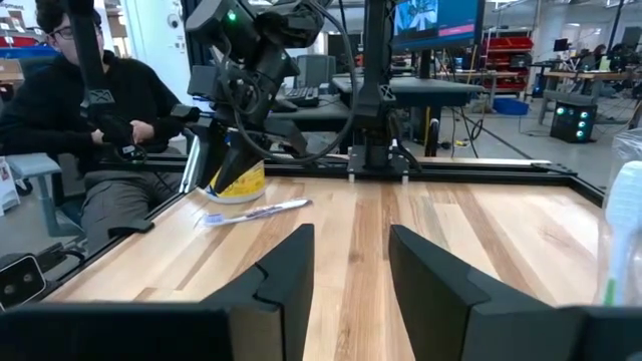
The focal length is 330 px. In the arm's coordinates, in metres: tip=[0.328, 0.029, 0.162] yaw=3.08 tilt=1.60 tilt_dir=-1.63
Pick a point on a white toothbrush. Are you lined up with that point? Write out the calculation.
White toothbrush: pixel (625, 197)
Going straight down, the gripper lands: below the image
Gap right in the image ≈ 0.130 m
Gap up in the image ≈ 0.040 m
Image right, in the arm's axes = (cos(yaw), sin(yaw)) = (cos(3.08), sin(3.08)) = (-0.998, 0.062)
Image up, in the arm's axes = (-sin(yaw), cos(yaw)) = (-0.062, -0.998)
Move = gap right × image right + gap up × image up = 0.130 × (-0.998, 0.062) + 0.040 × (-0.062, -0.998) = (-0.132, -0.032) m
New position = tip + move = (0.328, 0.029) + (-0.132, -0.032) = (0.196, -0.003) m
Distance to move = √((-0.132)² + (-0.032)²) = 0.136 m
Lined up (within 0.02 m)? 0.136 ≥ 0.02, so no
